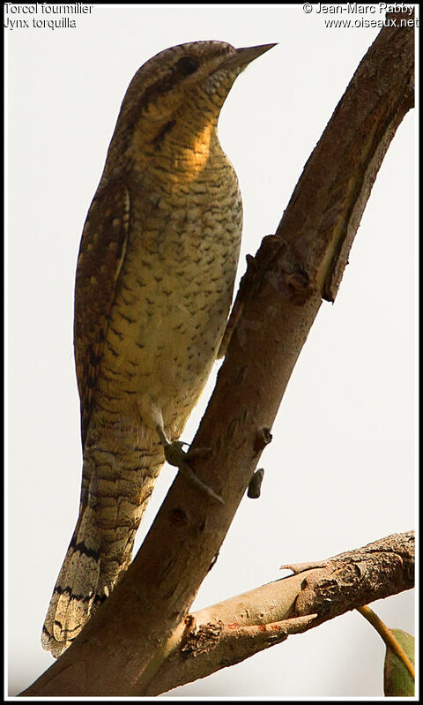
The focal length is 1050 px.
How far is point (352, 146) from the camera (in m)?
0.247
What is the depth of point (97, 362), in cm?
28.2
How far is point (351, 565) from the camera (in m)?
0.277
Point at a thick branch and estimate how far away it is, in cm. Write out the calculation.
Position in the image: (244, 387)
Edge pixels: (101, 694), (408, 33)
Apparent size = √((408 − 101)² + (694 − 33)²) = 729 px
Actual size ≈ 17.3 cm
Distance from the camera = focal length × actual size / apparent size = 1050 × 17.3 / 729 = 24.9 cm
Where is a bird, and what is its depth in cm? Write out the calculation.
Position in the image: (147, 305)
Edge pixels: (59, 654), (204, 41)
Apparent size = √((204 − 59)² + (654 − 41)²) = 630 px
Actual size ≈ 16.6 cm
Distance from the camera = focal length × actual size / apparent size = 1050 × 16.6 / 630 = 27.7 cm
